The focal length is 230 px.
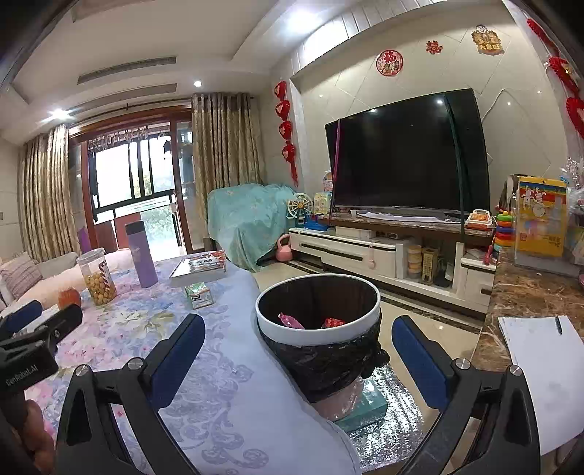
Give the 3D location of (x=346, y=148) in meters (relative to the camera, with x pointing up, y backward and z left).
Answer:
(0.759, -1.511, -0.353)

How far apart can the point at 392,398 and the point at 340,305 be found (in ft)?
0.839

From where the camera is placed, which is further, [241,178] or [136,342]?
[241,178]

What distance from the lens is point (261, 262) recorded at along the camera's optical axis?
6.907ft

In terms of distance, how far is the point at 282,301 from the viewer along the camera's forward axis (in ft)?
1.290

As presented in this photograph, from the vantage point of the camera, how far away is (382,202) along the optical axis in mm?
1438

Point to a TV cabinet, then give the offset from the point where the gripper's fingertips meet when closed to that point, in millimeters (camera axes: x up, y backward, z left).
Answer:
[383, 252], offset (32, -1141, -505)

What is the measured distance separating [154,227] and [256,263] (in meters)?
2.187

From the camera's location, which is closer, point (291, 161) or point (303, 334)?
point (303, 334)

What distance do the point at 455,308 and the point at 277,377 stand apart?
1089mm

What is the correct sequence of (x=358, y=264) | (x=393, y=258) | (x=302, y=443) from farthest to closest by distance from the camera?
(x=358, y=264) > (x=393, y=258) > (x=302, y=443)

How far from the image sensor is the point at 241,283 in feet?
1.615

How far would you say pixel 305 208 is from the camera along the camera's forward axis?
2.037 meters

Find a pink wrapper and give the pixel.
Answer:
(290, 320)

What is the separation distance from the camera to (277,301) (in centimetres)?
38.7

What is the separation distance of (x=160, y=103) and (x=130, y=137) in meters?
0.688

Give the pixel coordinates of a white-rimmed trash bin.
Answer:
(318,322)

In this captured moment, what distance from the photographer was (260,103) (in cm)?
240.4

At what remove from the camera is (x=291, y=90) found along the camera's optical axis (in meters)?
1.818

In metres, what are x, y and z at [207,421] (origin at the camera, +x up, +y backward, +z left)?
(-0.169, -0.166, 0.090)
